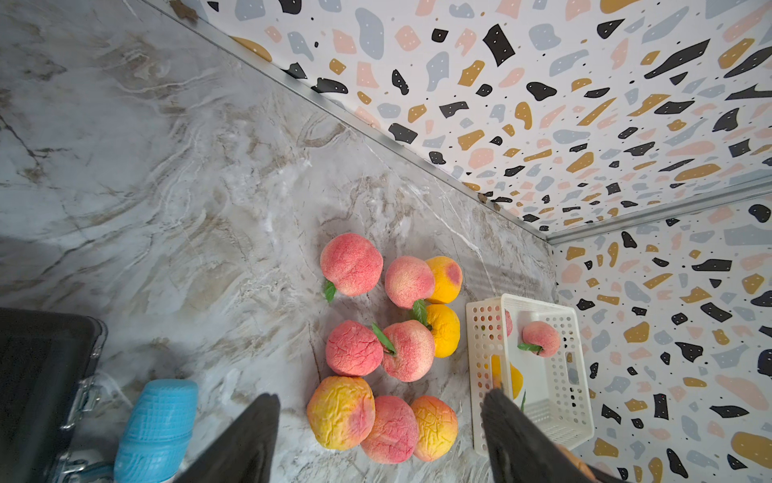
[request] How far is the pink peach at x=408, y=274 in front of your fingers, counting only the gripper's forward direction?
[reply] 0.248 m
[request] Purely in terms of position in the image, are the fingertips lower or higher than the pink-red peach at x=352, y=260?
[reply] lower
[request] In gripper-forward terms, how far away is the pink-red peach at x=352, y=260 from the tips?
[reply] 0.211 m
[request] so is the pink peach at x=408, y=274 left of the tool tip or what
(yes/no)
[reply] no
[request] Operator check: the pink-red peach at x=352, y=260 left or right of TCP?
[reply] left
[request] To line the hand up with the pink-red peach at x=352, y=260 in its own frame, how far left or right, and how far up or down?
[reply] 0.033 m left and 0.062 m down
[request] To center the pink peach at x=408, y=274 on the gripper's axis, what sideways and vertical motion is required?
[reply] 0.037 m right and 0.102 m down
